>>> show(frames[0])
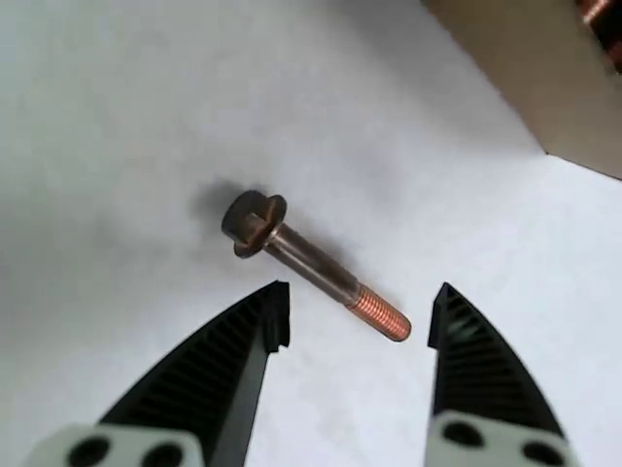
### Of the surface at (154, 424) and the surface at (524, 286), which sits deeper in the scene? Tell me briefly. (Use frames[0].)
The surface at (524, 286).

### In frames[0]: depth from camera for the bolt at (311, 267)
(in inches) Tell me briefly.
Around 5.4 inches.

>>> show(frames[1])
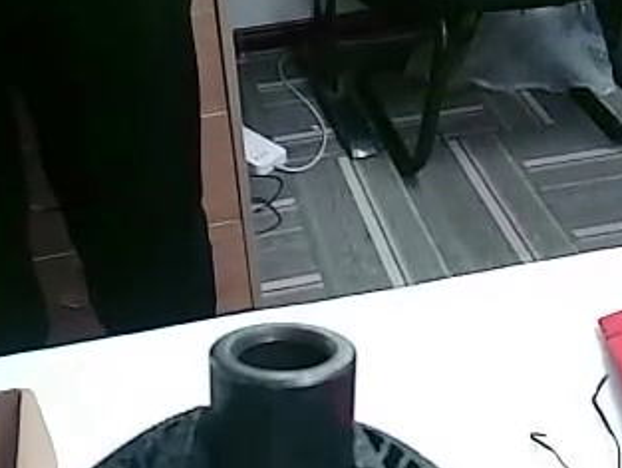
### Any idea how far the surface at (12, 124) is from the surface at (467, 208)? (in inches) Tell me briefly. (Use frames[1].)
Around 34.2 inches, point to point.

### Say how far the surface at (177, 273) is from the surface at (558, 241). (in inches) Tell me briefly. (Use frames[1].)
Straight line: 28.7 inches.

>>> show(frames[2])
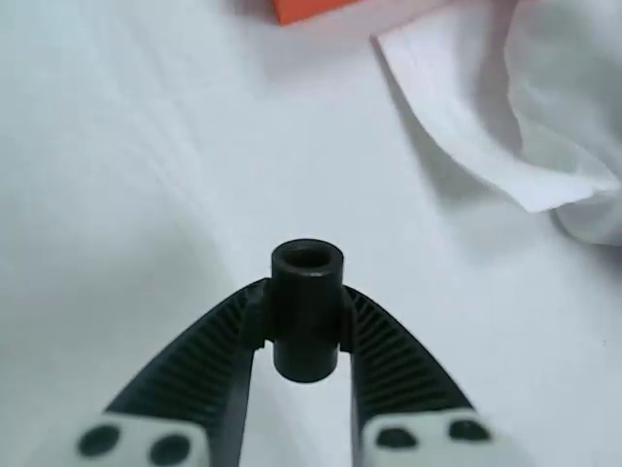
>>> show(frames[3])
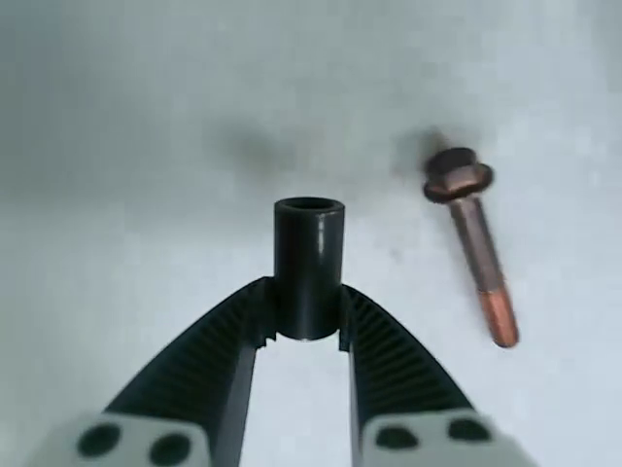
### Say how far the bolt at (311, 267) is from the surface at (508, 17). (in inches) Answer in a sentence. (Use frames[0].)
They're about 3.2 inches apart.

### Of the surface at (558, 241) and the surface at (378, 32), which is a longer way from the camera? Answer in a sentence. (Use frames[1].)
It would be the surface at (378, 32).

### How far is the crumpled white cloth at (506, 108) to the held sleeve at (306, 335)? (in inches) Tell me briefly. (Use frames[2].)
Just about 5.9 inches.

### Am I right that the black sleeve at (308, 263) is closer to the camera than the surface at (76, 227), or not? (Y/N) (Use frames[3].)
Y

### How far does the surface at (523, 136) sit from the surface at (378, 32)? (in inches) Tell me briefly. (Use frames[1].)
About 15.9 inches, straight-line.

